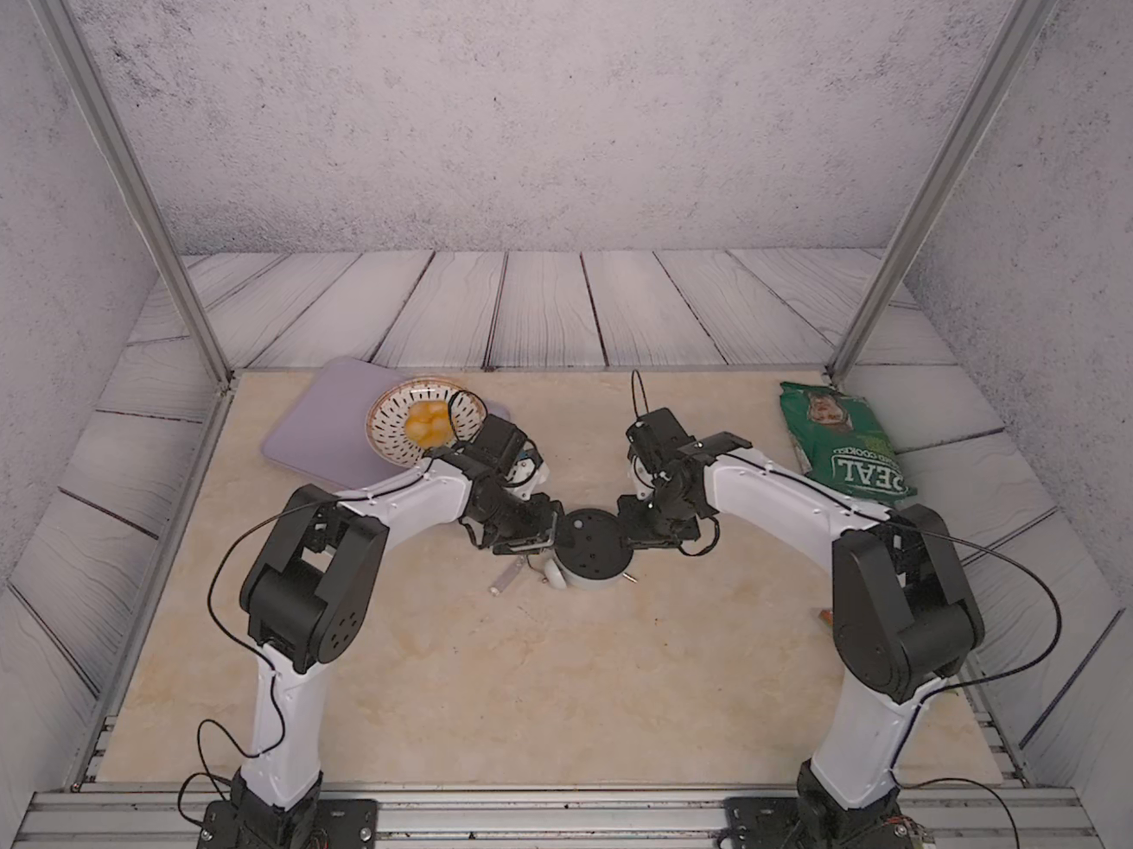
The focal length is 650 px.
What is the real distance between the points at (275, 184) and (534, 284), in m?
0.441
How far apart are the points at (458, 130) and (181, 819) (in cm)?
93.2
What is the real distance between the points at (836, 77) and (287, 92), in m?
0.741
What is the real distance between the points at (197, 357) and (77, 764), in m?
0.668
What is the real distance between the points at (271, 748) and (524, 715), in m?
0.349
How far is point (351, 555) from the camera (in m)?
0.537
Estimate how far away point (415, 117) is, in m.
0.918
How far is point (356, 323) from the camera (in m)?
1.189
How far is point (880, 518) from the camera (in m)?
0.524
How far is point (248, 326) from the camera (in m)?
1.193
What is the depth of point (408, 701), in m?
0.856
